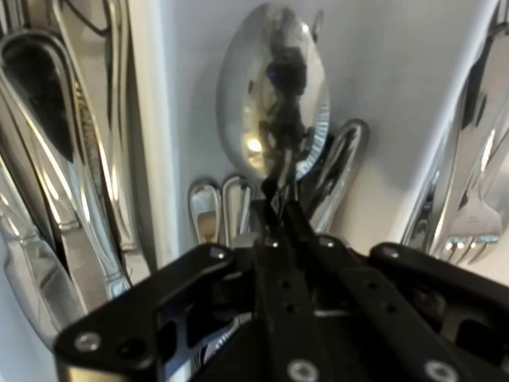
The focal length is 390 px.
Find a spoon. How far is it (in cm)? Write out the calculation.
Pixel: (273, 86)
Edge pixels: (217, 99), (329, 103)
Size in the image = sqrt((329 - 217)**2 + (103 - 99)**2) = 112 px
Real size ~ 4.3 cm
Depth = focal length * real size / size in the image = 390 * 4.3 / 112 = 15.0 cm
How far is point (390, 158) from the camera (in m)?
0.173
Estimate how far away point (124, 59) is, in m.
0.132
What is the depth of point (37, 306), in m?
0.203
